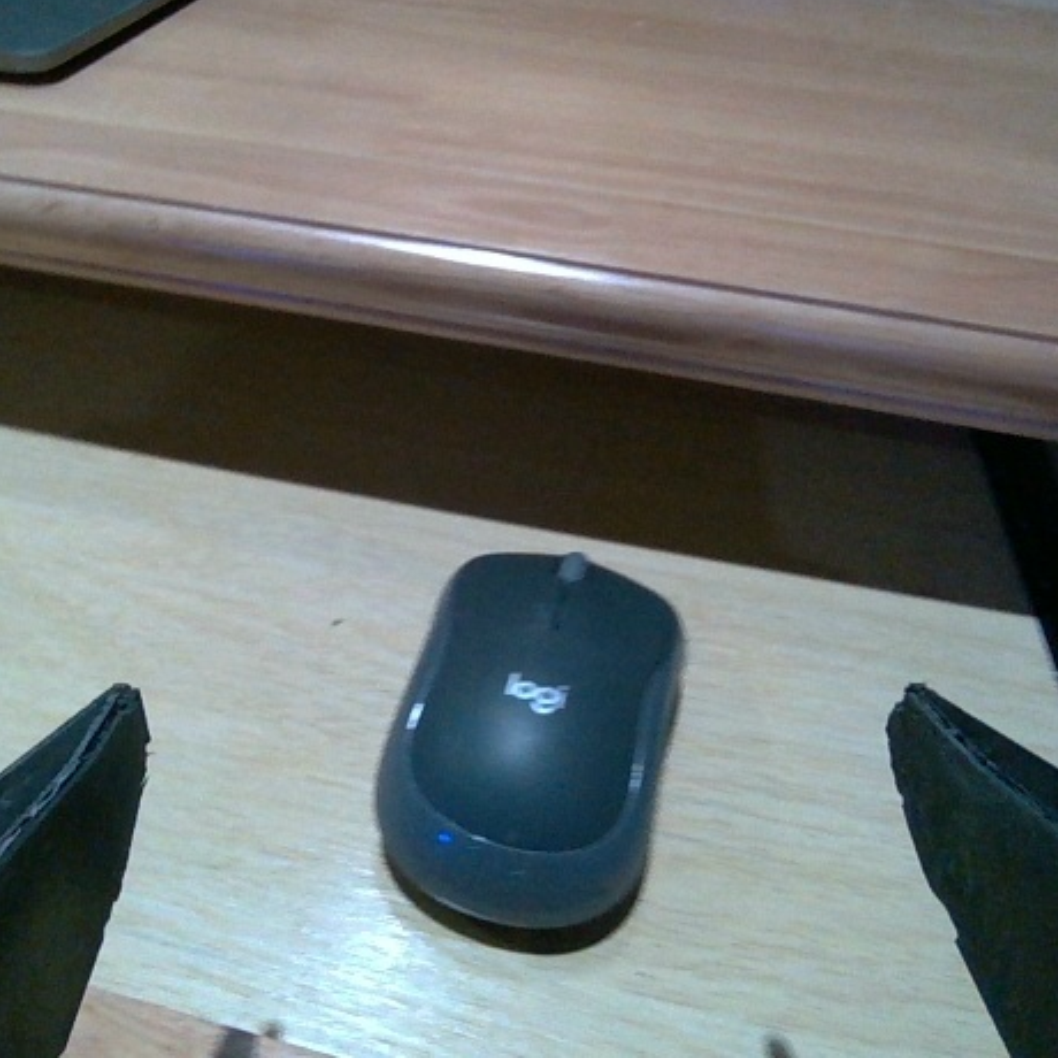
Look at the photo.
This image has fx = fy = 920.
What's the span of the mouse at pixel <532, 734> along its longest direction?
8.4 cm.

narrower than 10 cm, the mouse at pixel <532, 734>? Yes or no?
Yes.

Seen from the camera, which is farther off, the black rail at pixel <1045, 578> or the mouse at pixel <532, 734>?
The black rail.

